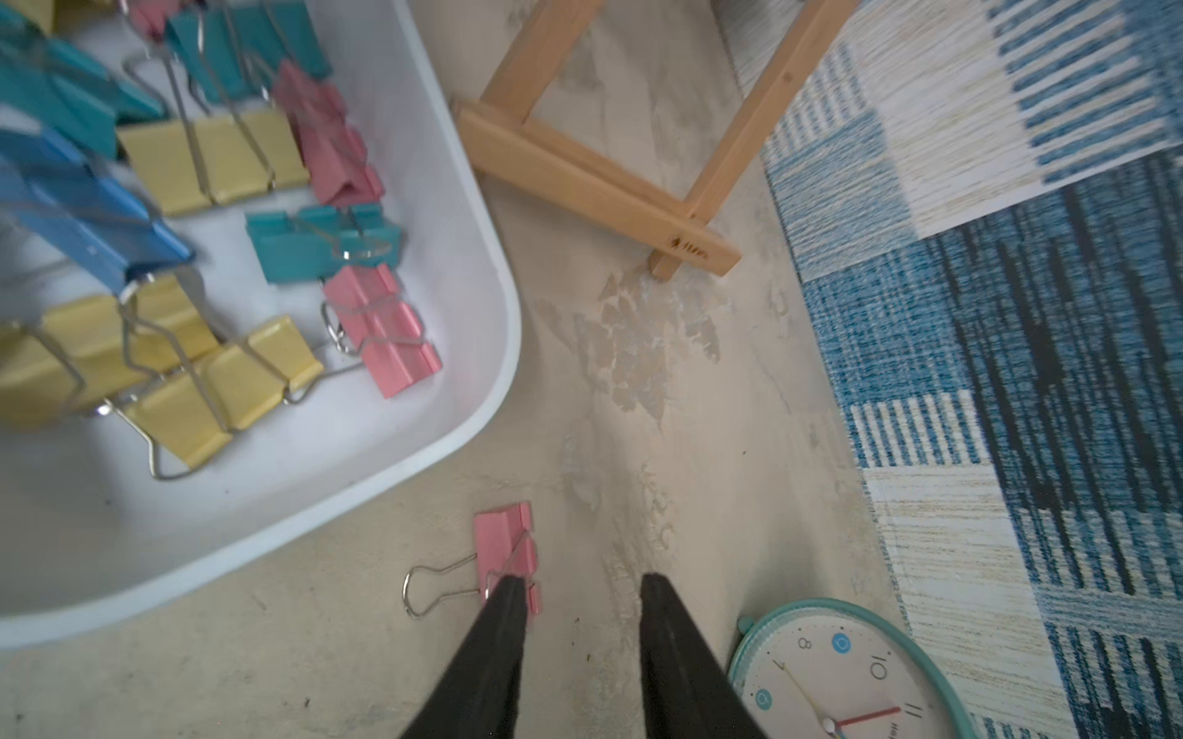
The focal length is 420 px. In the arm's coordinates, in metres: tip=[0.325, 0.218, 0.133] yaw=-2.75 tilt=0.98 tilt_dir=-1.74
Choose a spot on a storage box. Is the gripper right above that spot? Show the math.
Storage box: pixel (487, 300)
Going straight down, the gripper lands at: (421, 556)
Error right in the picture: about -0.002 m
Error up in the picture: about 0.096 m
Picture right, in the arm's axes = (cos(yaw), sin(yaw)) = (cos(-2.75), sin(-2.75)) = (-0.924, -0.382)
Picture up, in the arm's axes = (-sin(yaw), cos(yaw)) = (0.382, -0.924)
Move = error right * picture right + error up * picture up = -0.002 * (-0.924, -0.382) + 0.096 * (0.382, -0.924) = (0.039, -0.088) m
Target = tip + move = (0.325, 0.218) + (0.039, -0.088) = (0.364, 0.130) m
Distance to move = sqrt(0.039^2 + (-0.088)^2) = 0.096 m
Lined up (within 0.02 m)? 0.096 >= 0.02, so no
